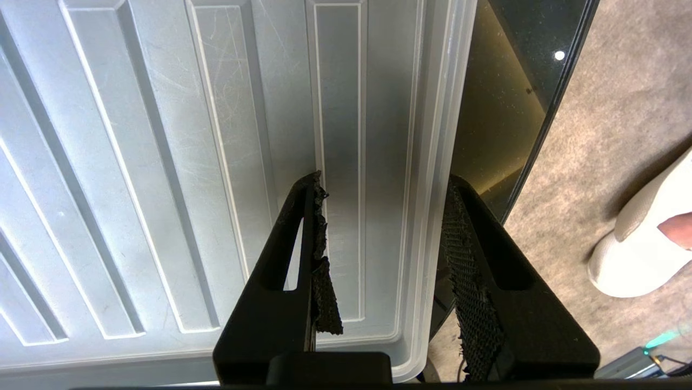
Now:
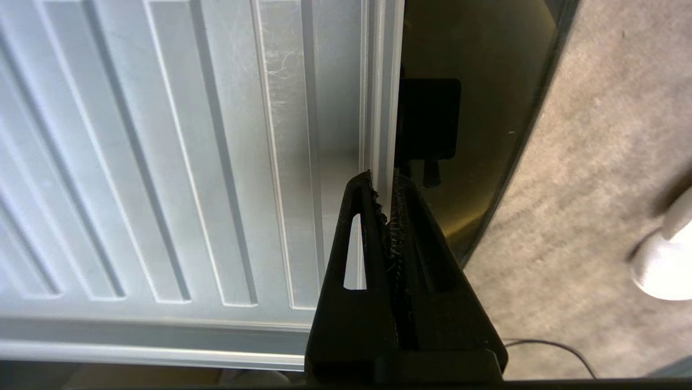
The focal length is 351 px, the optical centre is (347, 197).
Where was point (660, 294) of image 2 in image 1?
[612, 291]
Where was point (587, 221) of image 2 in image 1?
[549, 226]
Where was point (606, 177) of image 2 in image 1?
[565, 185]
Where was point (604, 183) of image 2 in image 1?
[563, 190]
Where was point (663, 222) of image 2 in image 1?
[615, 225]
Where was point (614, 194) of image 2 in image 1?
[572, 200]
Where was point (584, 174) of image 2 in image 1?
[546, 182]
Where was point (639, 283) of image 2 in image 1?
[595, 282]
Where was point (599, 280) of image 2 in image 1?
[560, 281]
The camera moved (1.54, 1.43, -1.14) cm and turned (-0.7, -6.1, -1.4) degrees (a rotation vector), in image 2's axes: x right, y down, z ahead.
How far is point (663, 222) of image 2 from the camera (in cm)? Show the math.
Match in image 1: (615, 225)
Lens distortion: small
Without the rotation = (615, 225) rotated by (0.7, 6.1, 1.4) degrees = (678, 231)
Shift in x = 678 − 663 = 15 px
Pixels from centre = 678 − 347 = 331 px
Depth = (focal length × move right − pixels from centre × move ahead) ÷ shift = (351 × 1.54 − 331 × (-1.14)) ÷ 15 = (540.54 − (-377.34)) ÷ 15 = 917.88 ÷ 15 = 61.2 cm
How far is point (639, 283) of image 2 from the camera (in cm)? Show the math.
Match in image 1: (595, 282)
Lens distortion: small
Without the rotation = (595, 282) rotated by (0.7, 6.1, 1.4) degrees = (653, 292)
Shift in x = 653 − 639 = 14 px
Pixels from centre = 653 − 347 = 306 px
Depth = (focal length × move right − pixels from centre × move ahead) ÷ shift = (351 × 1.54 − 306 × (-1.14)) ÷ 14 = (540.54 − (-348.84)) ÷ 14 = 889.38 ÷ 14 = 63.5 cm
